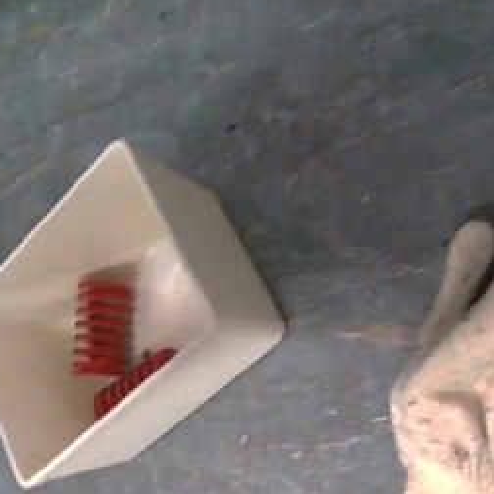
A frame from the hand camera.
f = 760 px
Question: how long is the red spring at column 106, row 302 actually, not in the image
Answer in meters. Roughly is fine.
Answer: 0.05

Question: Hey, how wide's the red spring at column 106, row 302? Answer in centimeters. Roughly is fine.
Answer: 3

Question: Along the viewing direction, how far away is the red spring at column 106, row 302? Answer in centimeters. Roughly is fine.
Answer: 42

